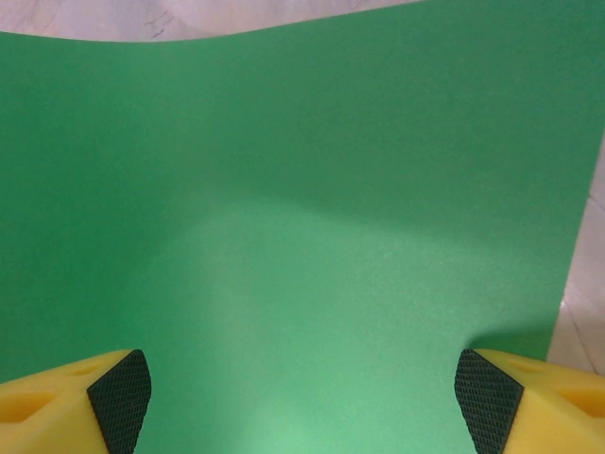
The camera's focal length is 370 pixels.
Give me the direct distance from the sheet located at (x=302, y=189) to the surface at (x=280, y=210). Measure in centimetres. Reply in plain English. Roughly 1.4 cm.
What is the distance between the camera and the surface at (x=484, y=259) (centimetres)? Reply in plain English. It's roughly 8.0 cm from the lens.
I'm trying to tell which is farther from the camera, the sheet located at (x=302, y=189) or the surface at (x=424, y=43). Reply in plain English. The sheet located at (x=302, y=189) is further away.
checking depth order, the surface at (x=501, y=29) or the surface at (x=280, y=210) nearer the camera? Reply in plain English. The surface at (x=501, y=29).
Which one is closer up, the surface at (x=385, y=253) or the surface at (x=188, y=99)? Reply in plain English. The surface at (x=385, y=253), by the look of it.
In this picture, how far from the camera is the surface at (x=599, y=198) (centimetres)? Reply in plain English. Its depth is about 6.3 cm.
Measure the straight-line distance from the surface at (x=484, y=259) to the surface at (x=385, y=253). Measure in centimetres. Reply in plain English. Around 2.5 cm, point to point.
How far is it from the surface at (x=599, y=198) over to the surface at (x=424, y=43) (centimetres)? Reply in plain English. They're about 4.2 cm apart.
